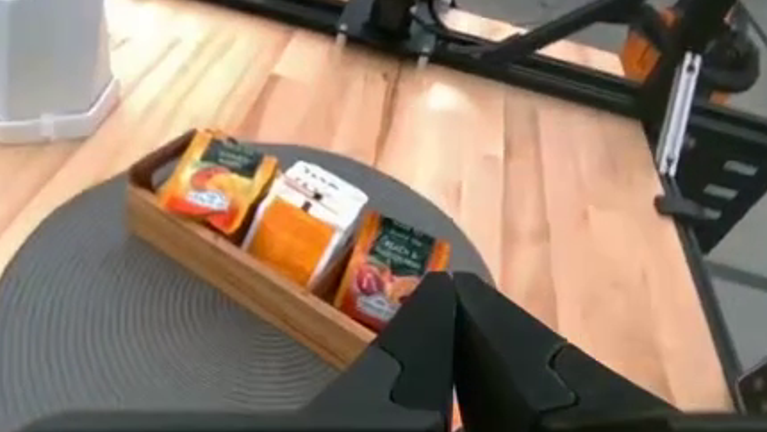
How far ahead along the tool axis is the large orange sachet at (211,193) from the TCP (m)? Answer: Approximately 0.300 m.
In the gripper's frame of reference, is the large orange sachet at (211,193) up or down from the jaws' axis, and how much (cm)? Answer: Move the gripper 8.3 cm down.
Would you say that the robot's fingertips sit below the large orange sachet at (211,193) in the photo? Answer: Yes.
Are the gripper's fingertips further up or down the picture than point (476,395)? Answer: In the picture, the gripper's fingertips appear further up.
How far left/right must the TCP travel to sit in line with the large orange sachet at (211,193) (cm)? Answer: Something like 14.9 cm to the left.
